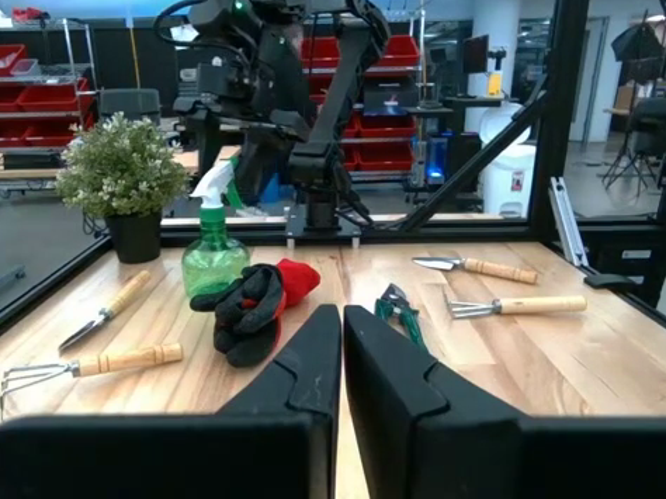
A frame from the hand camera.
The real width of the bushy green plant is roughly 14.3 cm.
Looking at the bushy green plant and the bottle, the camera sits closer to the bottle.
The bottle near (215, 257) and the bushy green plant near (121, 180) sit about 20.3 cm from each other.
